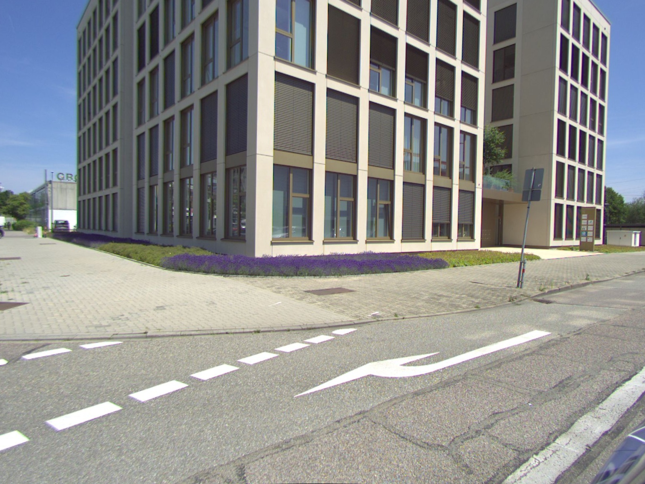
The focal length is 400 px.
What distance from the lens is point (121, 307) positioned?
7707mm

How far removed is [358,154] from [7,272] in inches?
548

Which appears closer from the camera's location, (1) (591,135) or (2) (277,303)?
(2) (277,303)

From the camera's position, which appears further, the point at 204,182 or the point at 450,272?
the point at 204,182

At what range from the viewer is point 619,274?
53.9ft

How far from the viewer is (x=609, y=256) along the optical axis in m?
25.4

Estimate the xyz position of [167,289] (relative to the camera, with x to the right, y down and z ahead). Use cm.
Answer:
(-373, 109, 959)

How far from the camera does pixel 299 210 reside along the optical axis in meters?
17.3

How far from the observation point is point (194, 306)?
8079 millimetres

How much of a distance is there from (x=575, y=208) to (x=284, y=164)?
32.9 metres

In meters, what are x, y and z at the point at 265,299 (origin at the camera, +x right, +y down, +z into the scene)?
(-1.26, 1.22, 8.85)

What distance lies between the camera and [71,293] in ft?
28.9

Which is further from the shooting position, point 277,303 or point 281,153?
point 281,153

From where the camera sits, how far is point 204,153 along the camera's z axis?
19.3m

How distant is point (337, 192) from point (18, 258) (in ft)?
44.9

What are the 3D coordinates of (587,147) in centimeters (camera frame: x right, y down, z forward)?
(2572, -880, 3902)

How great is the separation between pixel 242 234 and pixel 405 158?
10.0 m

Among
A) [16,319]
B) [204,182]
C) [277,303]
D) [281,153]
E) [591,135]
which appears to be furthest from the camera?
[591,135]

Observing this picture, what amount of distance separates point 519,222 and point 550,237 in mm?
2927

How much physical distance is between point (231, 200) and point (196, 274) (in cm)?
642

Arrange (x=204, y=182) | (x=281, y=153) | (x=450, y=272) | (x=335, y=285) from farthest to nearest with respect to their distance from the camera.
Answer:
(x=204, y=182), (x=281, y=153), (x=450, y=272), (x=335, y=285)

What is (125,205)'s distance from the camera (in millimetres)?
31358

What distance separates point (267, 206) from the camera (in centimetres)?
1562
